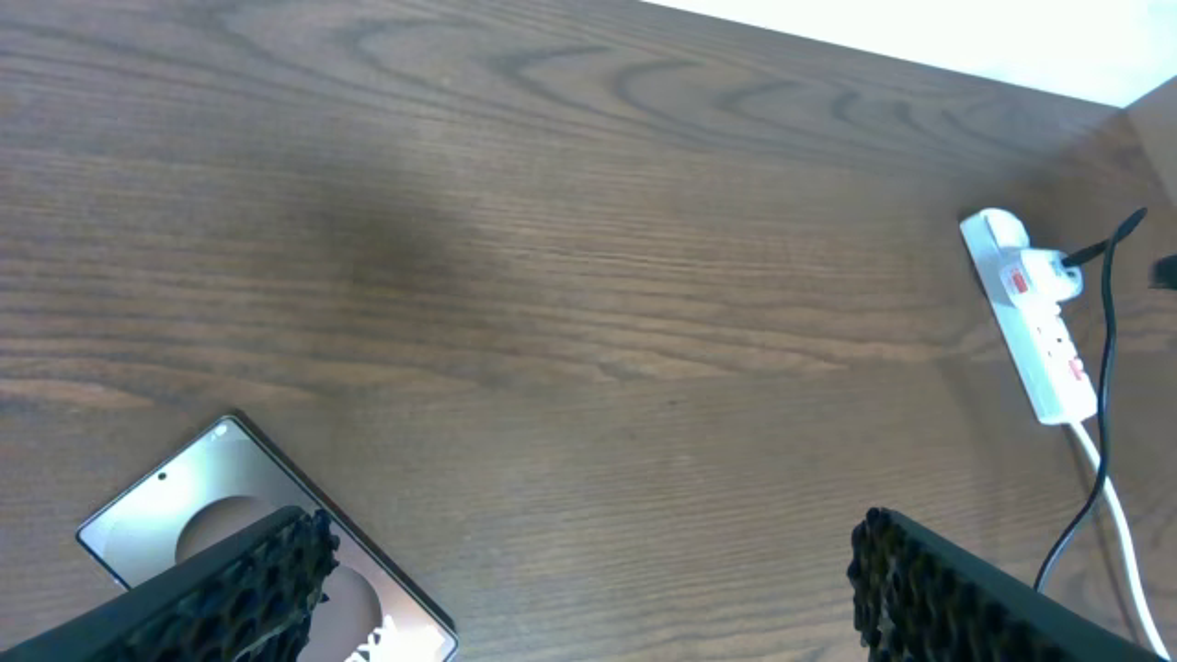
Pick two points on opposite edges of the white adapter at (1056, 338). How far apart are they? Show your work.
Real size ≈ 20.0 cm
Endpoints: (1003, 210), (1088, 415)
Size in pixels = sqrt((1088 - 1003)^2 + (415 - 210)^2) = 222 px
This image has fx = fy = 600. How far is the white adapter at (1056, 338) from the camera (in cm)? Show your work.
Depth = focal length * real size / size in pixels = 600 * 20.0 / 222 = 54.1 cm
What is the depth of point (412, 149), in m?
0.394
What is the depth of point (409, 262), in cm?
36.6
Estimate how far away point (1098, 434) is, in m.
0.551
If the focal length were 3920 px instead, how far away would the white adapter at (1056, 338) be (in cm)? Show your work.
Depth = focal length * real size / size in pixels = 3920 * 20.0 / 222 = 353.2 cm
